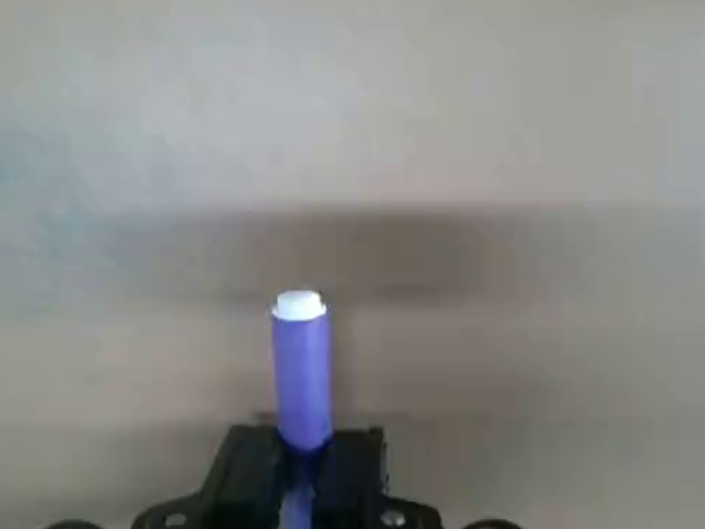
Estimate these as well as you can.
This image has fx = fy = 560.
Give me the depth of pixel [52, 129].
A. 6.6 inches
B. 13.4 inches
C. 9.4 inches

A. 6.6 inches

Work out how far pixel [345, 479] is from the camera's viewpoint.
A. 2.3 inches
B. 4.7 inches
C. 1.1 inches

B. 4.7 inches

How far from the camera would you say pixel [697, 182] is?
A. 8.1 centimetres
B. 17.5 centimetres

B. 17.5 centimetres

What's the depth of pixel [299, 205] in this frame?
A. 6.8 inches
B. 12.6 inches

A. 6.8 inches

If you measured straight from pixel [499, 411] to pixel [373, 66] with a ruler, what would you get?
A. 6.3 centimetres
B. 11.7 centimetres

B. 11.7 centimetres

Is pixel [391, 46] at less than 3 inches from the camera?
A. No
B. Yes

A. No

